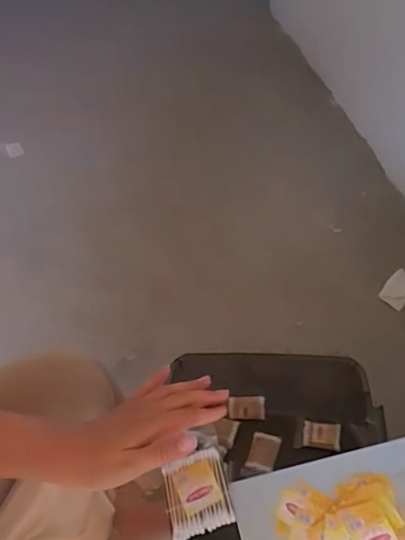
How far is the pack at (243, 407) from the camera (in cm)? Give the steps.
Endpoints: (227, 409), (265, 408)
True span ≈ 7.8 cm
Span in the image = sqrt((265 - 227)^2 + (409 - 408)^2) = 38 px
Focal length ≈ 490 px
Depth = focal length * true span / span in the image = 490 * 7.8 / 38 = 100.6 cm
